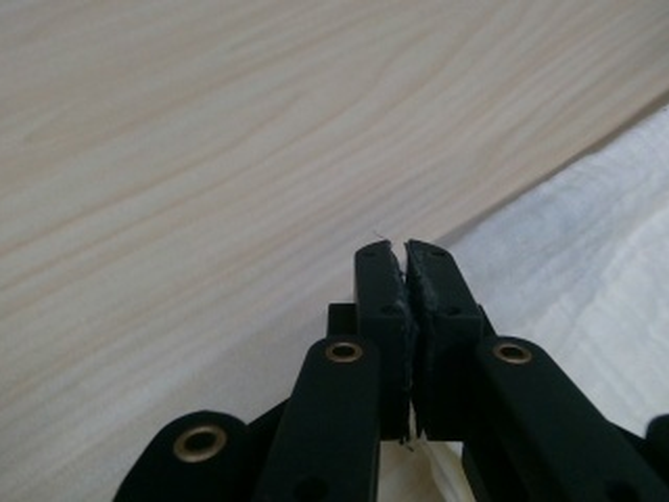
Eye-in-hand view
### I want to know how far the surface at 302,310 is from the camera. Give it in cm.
15.8 centimetres from the camera.

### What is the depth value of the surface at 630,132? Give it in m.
About 0.198 metres.

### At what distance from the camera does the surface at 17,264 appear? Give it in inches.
I'd estimate 6.6 inches.

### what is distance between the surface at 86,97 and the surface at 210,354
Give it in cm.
Looks like 14.0 centimetres.

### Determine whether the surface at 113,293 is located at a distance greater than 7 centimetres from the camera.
Yes

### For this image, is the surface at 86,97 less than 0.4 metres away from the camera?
Yes

